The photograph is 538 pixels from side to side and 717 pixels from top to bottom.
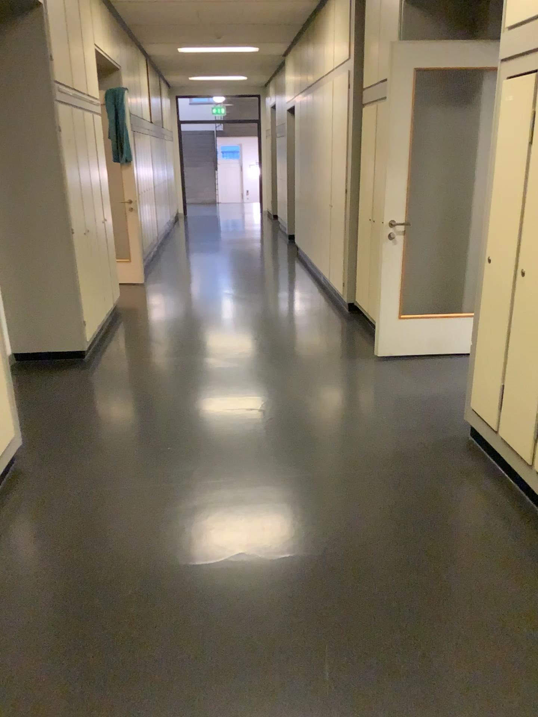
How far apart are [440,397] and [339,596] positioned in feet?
6.21

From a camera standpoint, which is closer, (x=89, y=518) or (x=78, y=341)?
(x=89, y=518)

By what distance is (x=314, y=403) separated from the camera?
12.1 feet

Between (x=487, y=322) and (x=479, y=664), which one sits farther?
(x=487, y=322)

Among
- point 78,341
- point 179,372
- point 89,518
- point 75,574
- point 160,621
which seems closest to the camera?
point 160,621

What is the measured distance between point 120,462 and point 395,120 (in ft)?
9.25

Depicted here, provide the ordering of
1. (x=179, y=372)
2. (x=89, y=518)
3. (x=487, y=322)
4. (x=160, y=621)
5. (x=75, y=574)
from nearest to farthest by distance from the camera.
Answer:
(x=160, y=621) < (x=75, y=574) < (x=89, y=518) < (x=487, y=322) < (x=179, y=372)

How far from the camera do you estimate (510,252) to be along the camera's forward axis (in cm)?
266

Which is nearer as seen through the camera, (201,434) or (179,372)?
(201,434)

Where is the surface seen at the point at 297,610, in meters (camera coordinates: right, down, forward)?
(0.10, 0.88, 2.02)

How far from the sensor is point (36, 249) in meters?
4.30

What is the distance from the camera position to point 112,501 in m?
2.68

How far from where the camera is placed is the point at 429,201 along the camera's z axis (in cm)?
436

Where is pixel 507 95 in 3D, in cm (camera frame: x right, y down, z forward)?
(103, -110, 256)

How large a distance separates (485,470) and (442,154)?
251 cm

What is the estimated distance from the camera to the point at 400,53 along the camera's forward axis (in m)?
3.84

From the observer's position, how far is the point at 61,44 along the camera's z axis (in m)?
4.20

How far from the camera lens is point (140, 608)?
2.05 metres

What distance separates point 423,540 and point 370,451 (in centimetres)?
76

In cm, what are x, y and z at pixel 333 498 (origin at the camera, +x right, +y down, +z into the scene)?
(29, 66, 266)

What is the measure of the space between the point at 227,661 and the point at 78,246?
3629 millimetres

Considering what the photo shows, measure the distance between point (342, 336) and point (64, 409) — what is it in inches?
90.4

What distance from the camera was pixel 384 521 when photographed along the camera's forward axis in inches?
97.8
